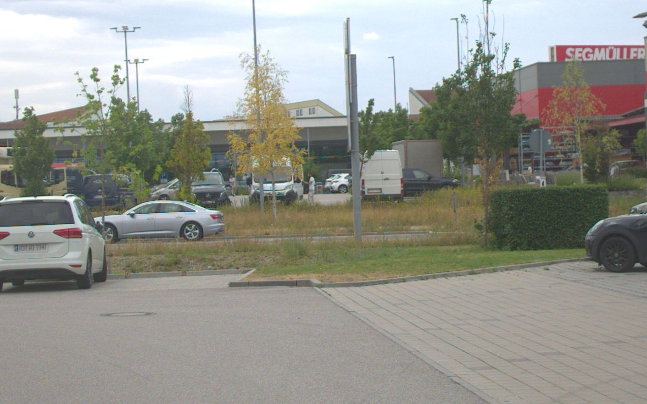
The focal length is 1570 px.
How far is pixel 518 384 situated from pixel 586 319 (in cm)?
571

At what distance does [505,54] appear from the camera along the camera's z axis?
35.2 metres

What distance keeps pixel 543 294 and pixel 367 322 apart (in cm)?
467

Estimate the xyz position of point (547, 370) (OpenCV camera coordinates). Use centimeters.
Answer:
(186, 139, 1305)

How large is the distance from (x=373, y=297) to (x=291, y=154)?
1654 inches

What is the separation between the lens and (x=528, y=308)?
63.5ft

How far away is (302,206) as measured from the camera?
7084 cm

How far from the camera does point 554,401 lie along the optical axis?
11.2 metres

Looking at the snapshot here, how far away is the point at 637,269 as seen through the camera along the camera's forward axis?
85.7 feet

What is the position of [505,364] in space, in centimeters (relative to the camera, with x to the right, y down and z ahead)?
(157, 139, 1357)

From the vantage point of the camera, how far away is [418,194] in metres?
70.6

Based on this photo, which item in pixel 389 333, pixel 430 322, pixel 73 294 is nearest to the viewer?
pixel 389 333

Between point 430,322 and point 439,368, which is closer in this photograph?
point 439,368

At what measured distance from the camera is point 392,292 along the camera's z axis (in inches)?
882

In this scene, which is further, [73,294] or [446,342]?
[73,294]

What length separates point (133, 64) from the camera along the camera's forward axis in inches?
1368

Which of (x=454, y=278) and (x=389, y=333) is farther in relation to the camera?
(x=454, y=278)

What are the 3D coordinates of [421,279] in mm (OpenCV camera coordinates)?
(1564, 1231, 25207)

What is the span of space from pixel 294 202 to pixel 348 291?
157ft

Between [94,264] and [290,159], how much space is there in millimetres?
37621

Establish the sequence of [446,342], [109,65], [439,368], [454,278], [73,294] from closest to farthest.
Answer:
[439,368] < [446,342] < [73,294] < [454,278] < [109,65]

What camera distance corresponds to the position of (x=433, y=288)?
910 inches

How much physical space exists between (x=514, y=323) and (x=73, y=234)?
11133 millimetres
